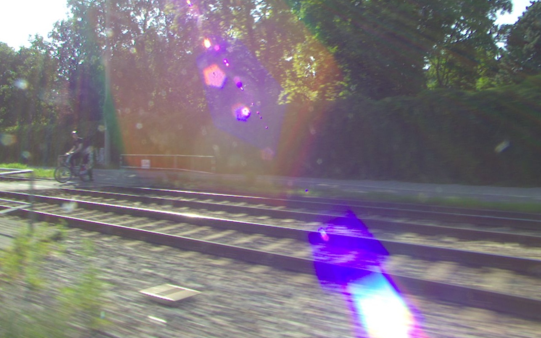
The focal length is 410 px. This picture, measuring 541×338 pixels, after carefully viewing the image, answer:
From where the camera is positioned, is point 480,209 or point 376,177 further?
point 376,177

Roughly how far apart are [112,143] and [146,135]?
335 cm

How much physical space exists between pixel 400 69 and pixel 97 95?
811 inches

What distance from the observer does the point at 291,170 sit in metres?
17.9

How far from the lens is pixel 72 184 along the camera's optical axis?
15388mm

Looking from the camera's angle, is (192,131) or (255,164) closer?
(255,164)

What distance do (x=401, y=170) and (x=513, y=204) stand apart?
6.35 m

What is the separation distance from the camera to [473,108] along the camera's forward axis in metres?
13.4

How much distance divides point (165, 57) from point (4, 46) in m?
32.3

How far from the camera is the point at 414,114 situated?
1456cm

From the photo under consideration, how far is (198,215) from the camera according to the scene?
9.46 metres

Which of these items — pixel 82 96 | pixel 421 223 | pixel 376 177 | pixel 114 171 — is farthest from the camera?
pixel 82 96

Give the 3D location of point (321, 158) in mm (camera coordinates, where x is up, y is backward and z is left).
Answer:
(420, -16931, -2095)

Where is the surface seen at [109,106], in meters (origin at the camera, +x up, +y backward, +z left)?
(3.63, -24.99, 9.76)

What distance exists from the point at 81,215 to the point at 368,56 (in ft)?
53.4

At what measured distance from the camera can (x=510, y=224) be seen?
305 inches

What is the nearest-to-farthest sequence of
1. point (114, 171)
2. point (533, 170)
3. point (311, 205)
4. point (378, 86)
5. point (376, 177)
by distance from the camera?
point (311, 205) → point (533, 170) → point (376, 177) → point (378, 86) → point (114, 171)

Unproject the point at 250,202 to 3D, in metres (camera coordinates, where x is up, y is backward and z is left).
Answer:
(-0.87, -11.43, 0.56)

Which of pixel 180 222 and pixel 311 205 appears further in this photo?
pixel 311 205

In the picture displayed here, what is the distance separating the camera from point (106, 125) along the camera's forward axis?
82.6 ft

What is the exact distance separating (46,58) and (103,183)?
3172 centimetres

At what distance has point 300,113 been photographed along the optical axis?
17.4 m

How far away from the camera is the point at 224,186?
13794mm
